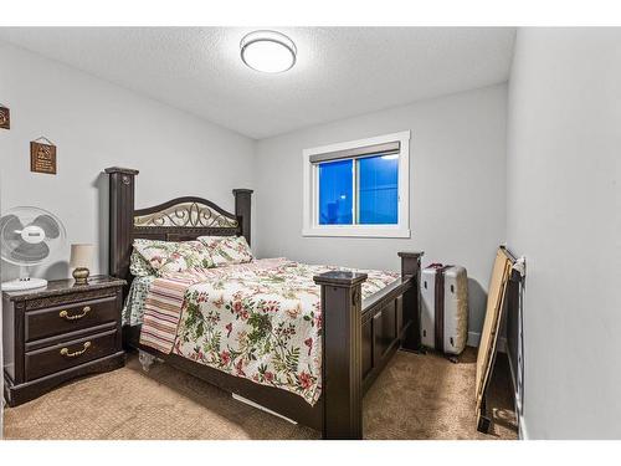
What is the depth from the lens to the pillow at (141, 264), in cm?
261.5
